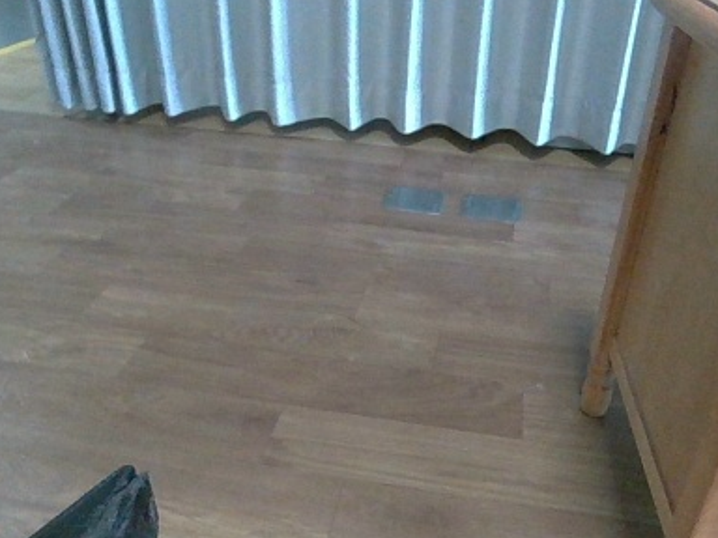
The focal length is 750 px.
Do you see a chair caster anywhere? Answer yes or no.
No
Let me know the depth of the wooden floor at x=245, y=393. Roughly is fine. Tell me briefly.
I'd say 39 inches.
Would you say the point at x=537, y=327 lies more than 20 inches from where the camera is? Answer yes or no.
Yes
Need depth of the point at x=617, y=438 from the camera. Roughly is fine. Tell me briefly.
About 36 inches.
